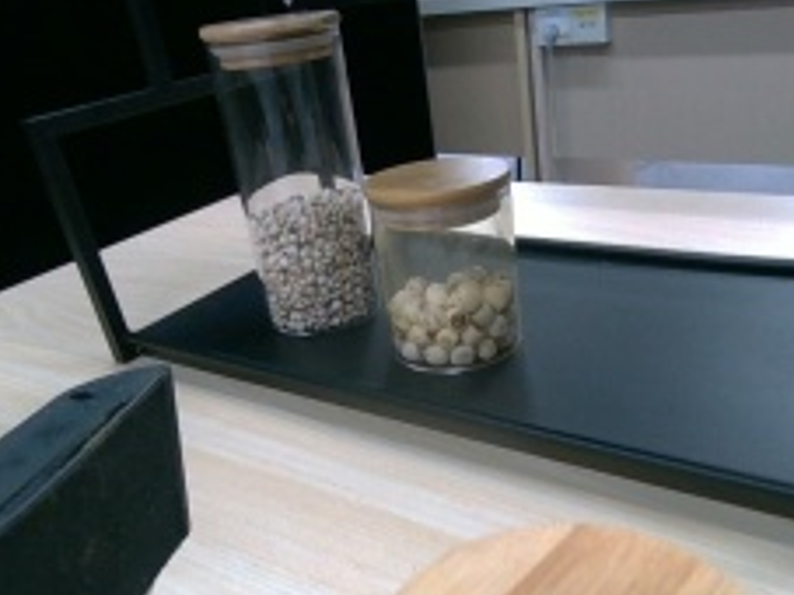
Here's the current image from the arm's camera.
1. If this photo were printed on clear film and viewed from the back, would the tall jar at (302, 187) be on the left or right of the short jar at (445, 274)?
right
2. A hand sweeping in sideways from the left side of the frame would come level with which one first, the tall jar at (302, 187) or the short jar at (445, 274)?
the tall jar
